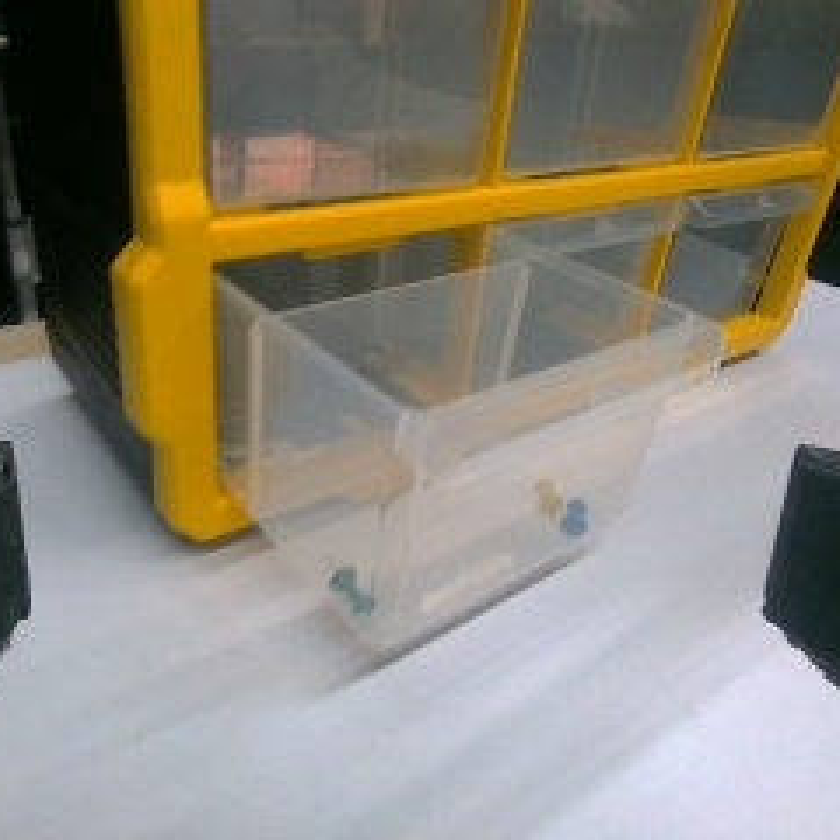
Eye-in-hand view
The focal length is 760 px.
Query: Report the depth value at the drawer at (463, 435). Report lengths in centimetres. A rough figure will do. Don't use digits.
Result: Eighteen centimetres
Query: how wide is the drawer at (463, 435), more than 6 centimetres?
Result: Yep
